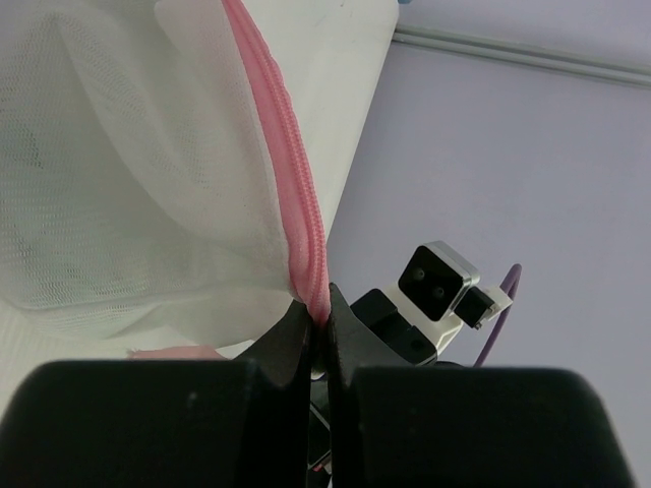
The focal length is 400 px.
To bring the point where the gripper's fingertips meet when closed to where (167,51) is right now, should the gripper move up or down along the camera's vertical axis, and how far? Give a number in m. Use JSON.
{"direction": "up", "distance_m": 0.109}

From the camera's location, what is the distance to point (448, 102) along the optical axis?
820mm

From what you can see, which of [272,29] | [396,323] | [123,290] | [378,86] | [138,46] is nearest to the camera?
[138,46]

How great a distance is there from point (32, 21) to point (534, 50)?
32.99 inches

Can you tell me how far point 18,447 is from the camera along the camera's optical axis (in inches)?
1.18

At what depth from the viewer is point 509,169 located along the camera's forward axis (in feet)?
2.549

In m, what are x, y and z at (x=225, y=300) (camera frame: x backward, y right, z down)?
(-0.208, -0.053, 0.028)

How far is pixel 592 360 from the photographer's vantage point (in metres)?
0.702

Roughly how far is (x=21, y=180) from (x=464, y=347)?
73.2cm

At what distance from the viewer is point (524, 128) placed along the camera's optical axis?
2.557 ft

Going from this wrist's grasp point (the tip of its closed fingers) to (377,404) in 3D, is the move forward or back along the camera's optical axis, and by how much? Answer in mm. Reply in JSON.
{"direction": "back", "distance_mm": 117}

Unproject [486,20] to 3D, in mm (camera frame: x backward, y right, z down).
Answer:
(-717, 291, -409)

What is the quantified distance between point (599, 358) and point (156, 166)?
796 millimetres

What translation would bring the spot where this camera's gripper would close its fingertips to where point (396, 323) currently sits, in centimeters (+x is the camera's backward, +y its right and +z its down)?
(-10.5, 4.8, 3.1)

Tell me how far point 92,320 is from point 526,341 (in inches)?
28.81

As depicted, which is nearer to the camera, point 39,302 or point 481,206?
point 39,302

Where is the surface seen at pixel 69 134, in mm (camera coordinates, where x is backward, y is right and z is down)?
(-181, -118, -51)

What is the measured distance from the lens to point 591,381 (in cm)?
69.6

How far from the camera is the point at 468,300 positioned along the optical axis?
26.5 cm

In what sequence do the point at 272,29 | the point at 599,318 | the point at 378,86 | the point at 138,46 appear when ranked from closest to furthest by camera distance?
the point at 138,46, the point at 272,29, the point at 599,318, the point at 378,86

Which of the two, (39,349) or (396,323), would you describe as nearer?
(39,349)

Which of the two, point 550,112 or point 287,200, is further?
point 550,112

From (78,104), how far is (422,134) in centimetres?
73.3

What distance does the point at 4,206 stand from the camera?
0.164 meters

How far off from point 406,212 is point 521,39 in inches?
15.16

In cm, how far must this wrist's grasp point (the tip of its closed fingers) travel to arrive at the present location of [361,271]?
67.4

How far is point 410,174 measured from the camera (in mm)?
819
